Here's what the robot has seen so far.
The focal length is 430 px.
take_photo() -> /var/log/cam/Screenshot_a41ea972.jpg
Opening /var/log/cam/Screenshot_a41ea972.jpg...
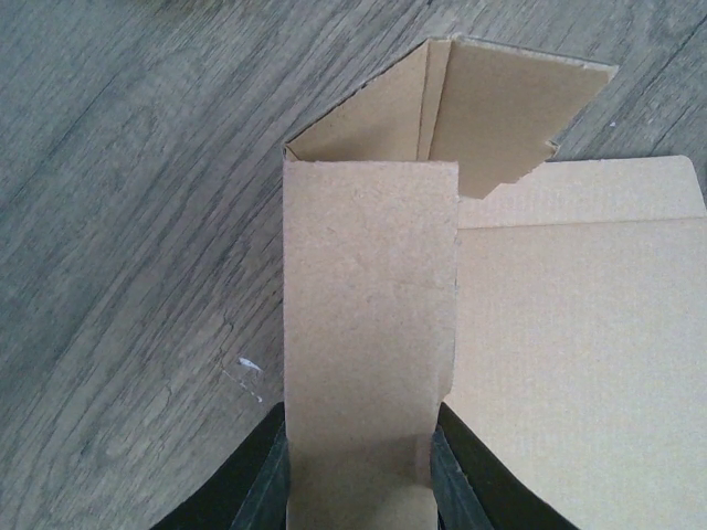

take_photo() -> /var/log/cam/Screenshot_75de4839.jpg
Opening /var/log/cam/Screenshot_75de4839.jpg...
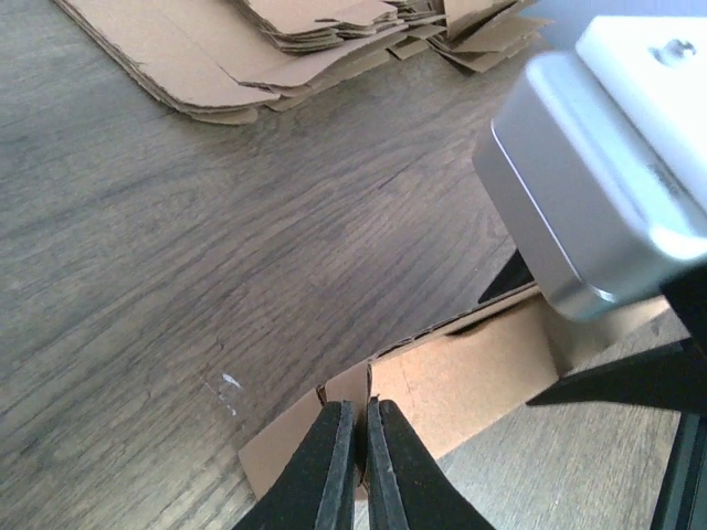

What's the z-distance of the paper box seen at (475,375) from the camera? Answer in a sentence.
Its depth is about 13.4 centimeters.
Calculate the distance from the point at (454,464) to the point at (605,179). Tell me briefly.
Around 23.8 centimeters.
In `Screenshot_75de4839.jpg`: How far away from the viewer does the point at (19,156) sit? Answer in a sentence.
It's roughly 26.5 centimeters from the lens.
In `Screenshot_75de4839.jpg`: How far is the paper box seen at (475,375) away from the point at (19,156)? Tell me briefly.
About 29.7 centimeters.
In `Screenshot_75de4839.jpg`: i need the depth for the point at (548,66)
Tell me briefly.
Maybe 7.9 centimeters.
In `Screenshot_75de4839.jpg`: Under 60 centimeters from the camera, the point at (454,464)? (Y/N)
Y
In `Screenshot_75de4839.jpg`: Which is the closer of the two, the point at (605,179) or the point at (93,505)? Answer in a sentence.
The point at (605,179) is closer.
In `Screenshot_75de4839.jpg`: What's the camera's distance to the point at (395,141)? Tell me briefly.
Somewhere near 38.7 centimeters.
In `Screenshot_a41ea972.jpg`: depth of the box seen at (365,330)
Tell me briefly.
7.3 centimeters from the camera.
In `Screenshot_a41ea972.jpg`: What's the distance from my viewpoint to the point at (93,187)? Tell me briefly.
21.0 centimeters from the camera.
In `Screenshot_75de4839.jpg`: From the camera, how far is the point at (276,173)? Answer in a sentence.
I'd say 32.5 centimeters.
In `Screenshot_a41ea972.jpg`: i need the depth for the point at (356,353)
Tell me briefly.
About 7.4 centimeters.
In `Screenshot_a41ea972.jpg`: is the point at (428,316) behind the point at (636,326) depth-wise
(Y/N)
N
